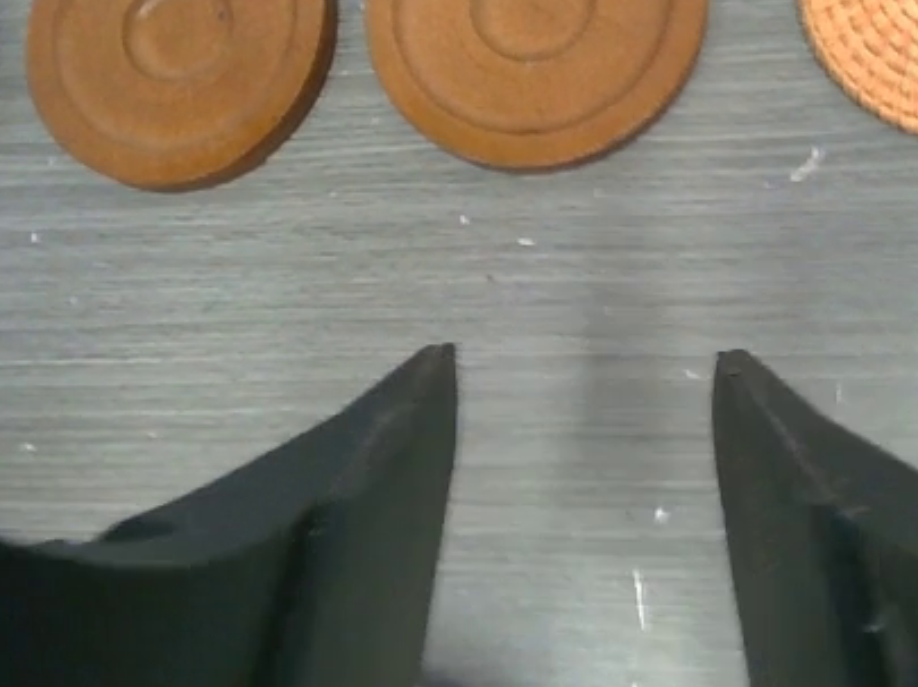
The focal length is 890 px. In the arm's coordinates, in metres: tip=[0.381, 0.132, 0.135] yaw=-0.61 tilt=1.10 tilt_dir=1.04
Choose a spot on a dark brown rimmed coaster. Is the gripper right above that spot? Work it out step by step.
Dark brown rimmed coaster: at (182, 26)
Going straight down, the gripper lands at: (650, 408)
Error right in the picture ≈ -0.155 m
Error up in the picture ≈ 0.128 m
Picture right, in the arm's axes = (cos(yaw), sin(yaw)) = (cos(-0.61), sin(-0.61)) = (0.820, -0.573)
Picture up, in the arm's axes = (-sin(yaw), cos(yaw)) = (0.573, 0.820)
Move = error right × picture right + error up × picture up = -0.155 × (0.820, -0.573) + 0.128 × (0.573, 0.820) = (-0.054, 0.194) m
Goal = tip + move = (0.381, 0.132) + (-0.054, 0.194) = (0.327, 0.326) m
Distance to move = √((-0.054)² + 0.194²) = 0.201 m
Lined up (within 0.02 m)? 0.201 ≥ 0.02, so no
